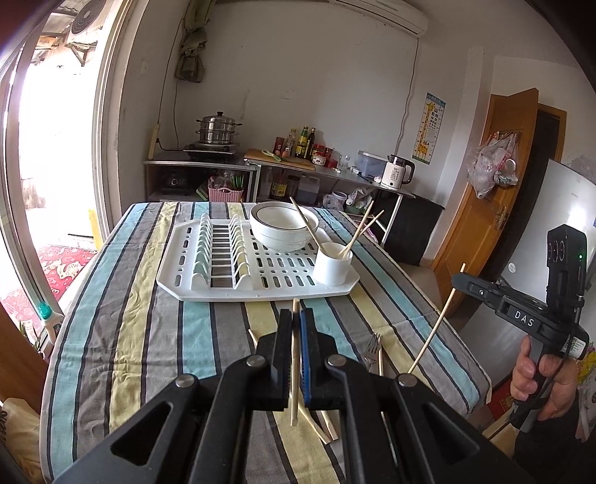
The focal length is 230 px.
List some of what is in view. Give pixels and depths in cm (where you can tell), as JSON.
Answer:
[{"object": "wooden chopstick", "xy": [294, 365]}, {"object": "white drying rack", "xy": [186, 276], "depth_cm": 37.8}, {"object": "white cup", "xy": [332, 265], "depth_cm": 41.5}, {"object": "kettle", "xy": [399, 171], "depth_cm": 136.6}, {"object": "steamer pot", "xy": [218, 129], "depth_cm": 123.4}, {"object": "fork", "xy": [373, 350], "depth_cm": 33.3}]

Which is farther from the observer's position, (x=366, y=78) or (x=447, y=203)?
(x=447, y=203)

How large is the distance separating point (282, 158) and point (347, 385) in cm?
140.0

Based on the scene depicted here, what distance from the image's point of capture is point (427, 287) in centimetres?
183.3

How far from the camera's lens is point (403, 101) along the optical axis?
4.792 ft

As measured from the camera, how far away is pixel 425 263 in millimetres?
2154

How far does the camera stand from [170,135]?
1.340m

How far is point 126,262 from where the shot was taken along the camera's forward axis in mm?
378

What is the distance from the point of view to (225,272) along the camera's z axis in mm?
418

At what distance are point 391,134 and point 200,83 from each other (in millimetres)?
1602

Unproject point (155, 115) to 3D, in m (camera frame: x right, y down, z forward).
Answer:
(-0.865, -0.873, 1.034)

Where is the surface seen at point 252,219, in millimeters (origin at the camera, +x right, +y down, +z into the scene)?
(-88, -76, 472)

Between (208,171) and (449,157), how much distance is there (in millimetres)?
2157

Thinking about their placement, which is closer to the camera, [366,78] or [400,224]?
[366,78]

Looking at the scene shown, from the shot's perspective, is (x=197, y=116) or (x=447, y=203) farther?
(x=447, y=203)

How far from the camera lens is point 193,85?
124.4 centimetres

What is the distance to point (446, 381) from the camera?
0.946ft

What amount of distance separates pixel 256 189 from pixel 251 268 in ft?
3.443
